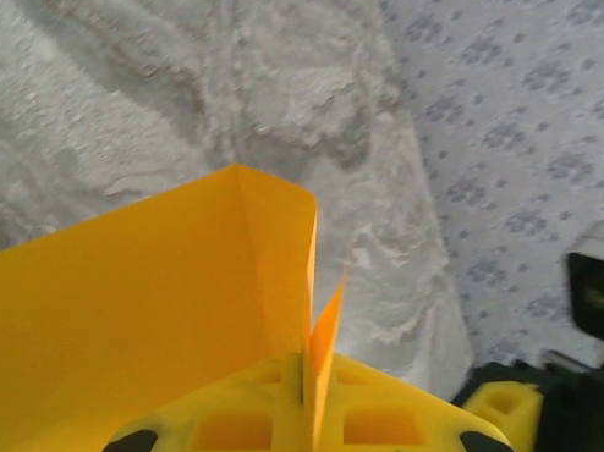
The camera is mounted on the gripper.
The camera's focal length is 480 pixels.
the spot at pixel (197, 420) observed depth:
0.067 m.
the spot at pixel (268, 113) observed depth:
0.367 m.
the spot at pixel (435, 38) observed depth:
0.643 m.
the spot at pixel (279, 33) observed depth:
0.402 m.
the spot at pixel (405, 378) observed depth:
0.473 m.
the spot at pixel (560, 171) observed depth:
0.593 m.
